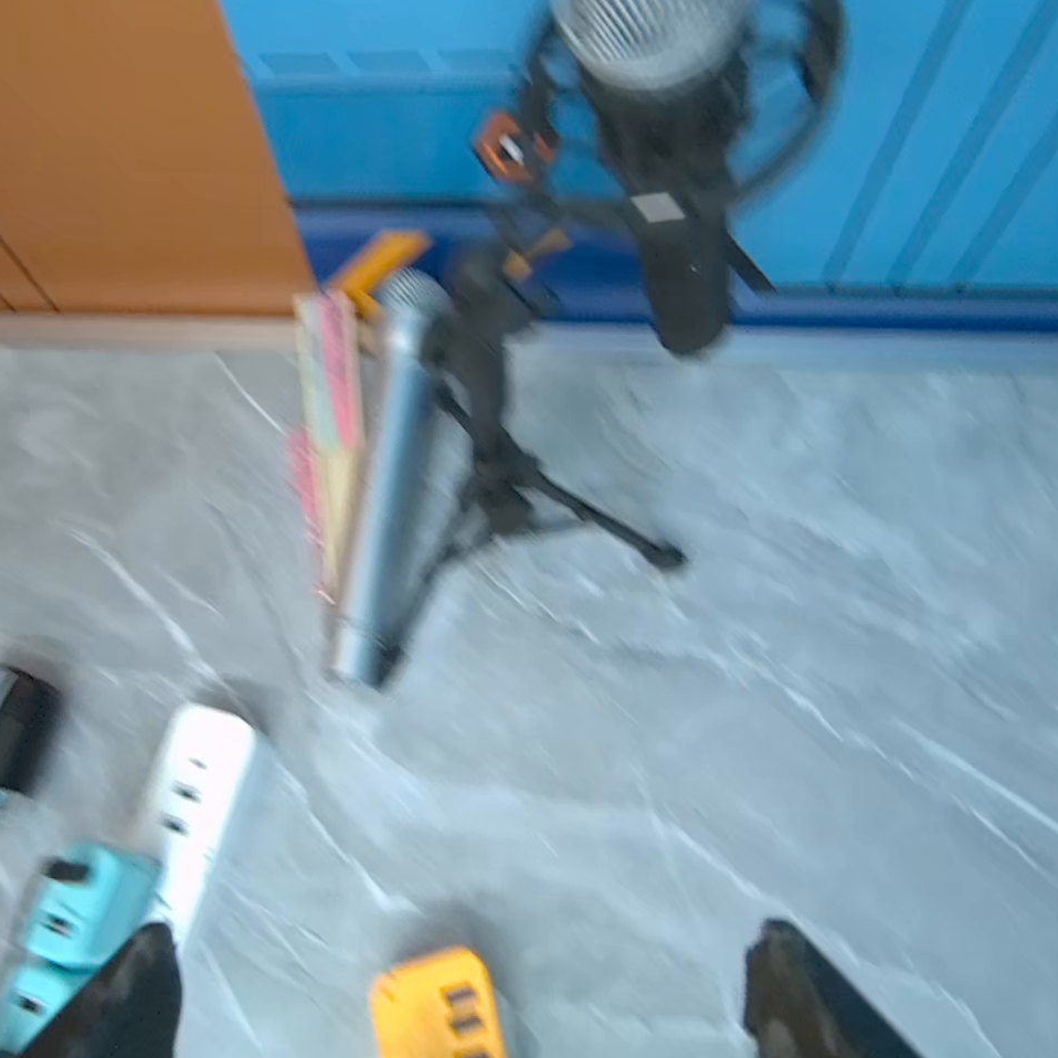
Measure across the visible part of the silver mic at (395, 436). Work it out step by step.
Actual span: about 23.1 cm
Edges: (361, 684), (418, 271)
Apparent span = sqrt((418 - 361)^2 + (684 - 271)^2) = 417 px
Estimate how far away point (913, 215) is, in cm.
41.3
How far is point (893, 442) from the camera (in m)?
0.427
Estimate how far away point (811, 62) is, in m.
0.215
